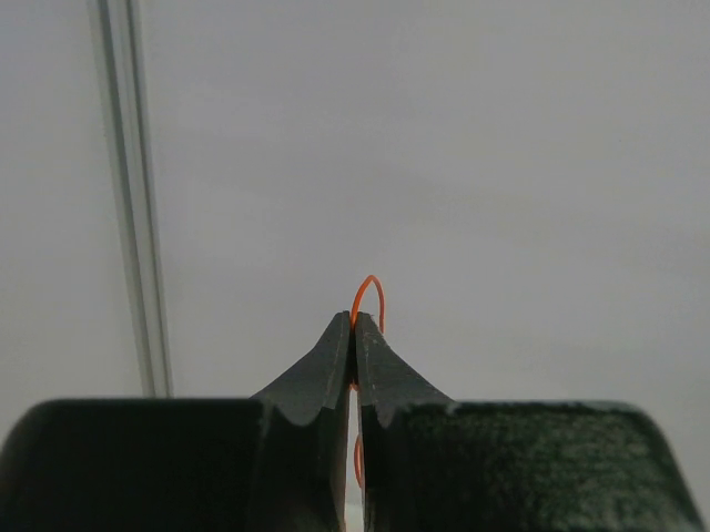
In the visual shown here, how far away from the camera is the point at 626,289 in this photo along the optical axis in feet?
1.41

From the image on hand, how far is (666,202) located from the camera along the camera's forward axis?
38.2 centimetres

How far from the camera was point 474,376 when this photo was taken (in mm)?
518

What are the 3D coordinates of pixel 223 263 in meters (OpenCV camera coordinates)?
(-0.139, -0.016, 0.507)

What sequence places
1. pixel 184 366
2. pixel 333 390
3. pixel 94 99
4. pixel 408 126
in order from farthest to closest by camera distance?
pixel 184 366 > pixel 94 99 > pixel 408 126 > pixel 333 390

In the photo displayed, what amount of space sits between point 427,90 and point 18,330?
615 mm

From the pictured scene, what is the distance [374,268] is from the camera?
471mm

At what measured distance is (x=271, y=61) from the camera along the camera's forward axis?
0.39 metres

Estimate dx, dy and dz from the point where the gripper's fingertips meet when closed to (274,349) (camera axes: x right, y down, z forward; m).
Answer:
(-0.087, 0.076, 0.409)

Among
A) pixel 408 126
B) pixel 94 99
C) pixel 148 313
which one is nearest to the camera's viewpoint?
pixel 408 126

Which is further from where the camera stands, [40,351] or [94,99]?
[40,351]

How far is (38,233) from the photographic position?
524mm

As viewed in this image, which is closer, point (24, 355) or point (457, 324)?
point (457, 324)

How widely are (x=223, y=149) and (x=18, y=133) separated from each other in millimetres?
230

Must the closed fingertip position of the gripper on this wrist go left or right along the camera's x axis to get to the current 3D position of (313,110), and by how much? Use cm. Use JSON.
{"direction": "left", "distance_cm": 2.6}

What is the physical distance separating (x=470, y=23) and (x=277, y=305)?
0.35m

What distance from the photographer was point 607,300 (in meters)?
0.44

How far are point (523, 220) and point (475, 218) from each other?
46 millimetres

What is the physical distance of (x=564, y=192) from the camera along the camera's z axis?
39.6 cm

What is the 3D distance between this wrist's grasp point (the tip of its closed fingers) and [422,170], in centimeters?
29.8

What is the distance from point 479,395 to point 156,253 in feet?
1.40

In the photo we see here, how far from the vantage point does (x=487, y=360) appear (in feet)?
1.65

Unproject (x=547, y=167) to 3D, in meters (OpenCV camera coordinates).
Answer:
(0.187, -0.100, 0.389)

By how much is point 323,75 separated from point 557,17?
198mm

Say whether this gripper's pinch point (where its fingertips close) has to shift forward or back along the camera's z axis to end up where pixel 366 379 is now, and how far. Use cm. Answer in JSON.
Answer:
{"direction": "back", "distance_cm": 6.1}

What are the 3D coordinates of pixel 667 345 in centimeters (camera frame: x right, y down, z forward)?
(34.6, 7.2, 44.9)
